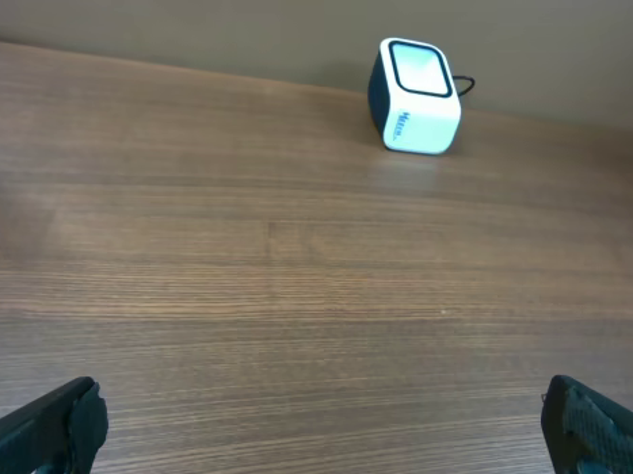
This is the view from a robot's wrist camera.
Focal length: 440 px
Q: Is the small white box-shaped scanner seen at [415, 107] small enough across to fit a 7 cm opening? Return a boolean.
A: false
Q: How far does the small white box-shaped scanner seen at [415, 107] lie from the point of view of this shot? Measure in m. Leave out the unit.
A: 0.480
